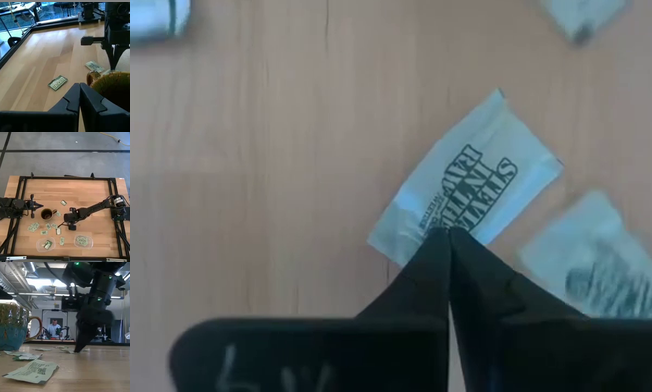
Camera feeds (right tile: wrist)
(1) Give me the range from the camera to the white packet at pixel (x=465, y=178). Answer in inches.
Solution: 3.8
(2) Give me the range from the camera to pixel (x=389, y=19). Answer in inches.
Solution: 3.6
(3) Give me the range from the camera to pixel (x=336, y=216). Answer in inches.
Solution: 3.7
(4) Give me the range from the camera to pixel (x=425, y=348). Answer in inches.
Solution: 1.3
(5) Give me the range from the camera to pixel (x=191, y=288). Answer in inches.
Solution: 3.7
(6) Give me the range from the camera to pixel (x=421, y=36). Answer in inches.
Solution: 3.6
